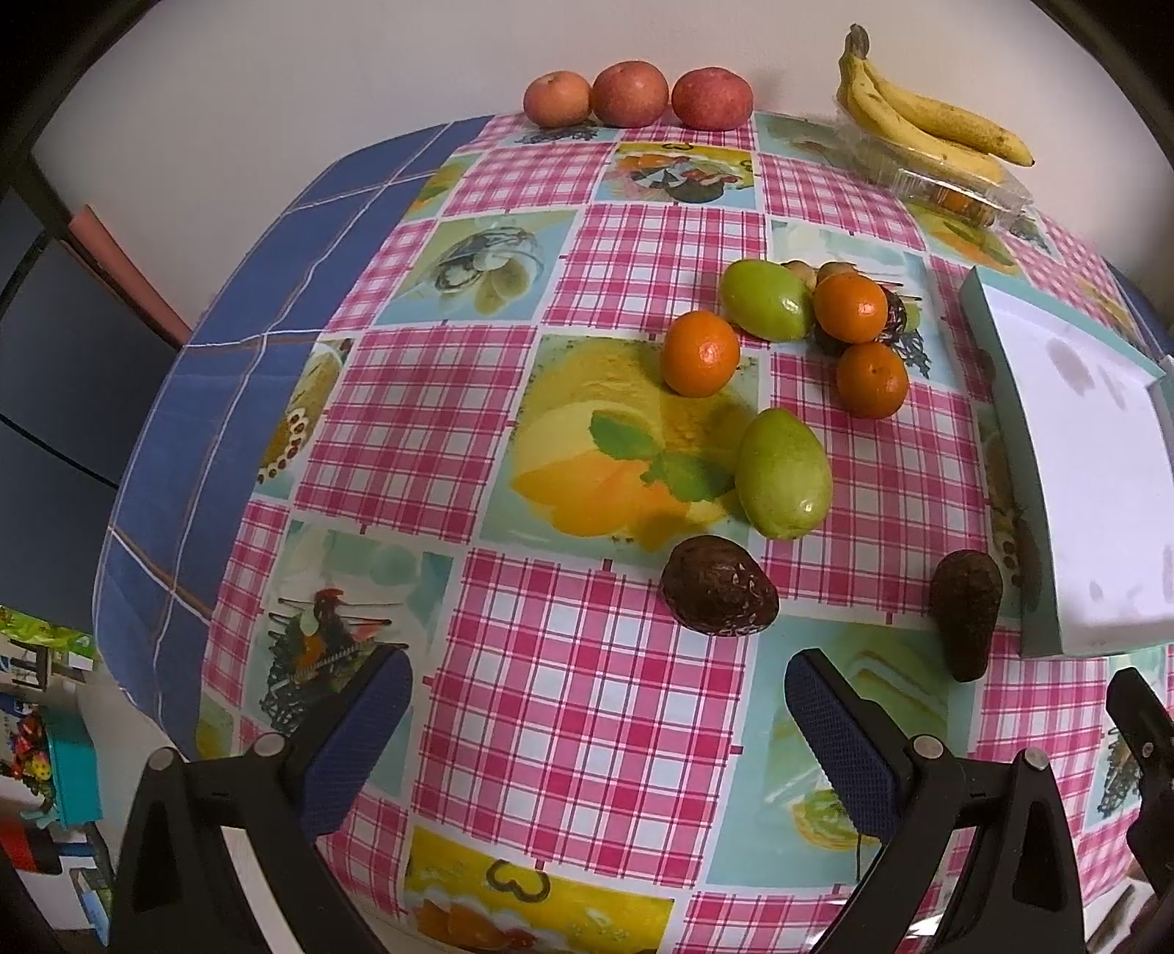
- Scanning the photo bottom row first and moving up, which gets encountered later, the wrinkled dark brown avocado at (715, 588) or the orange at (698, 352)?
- The orange.
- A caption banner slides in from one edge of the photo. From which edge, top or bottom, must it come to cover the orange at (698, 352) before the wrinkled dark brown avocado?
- Top.
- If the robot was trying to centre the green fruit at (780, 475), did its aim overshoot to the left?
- Yes.
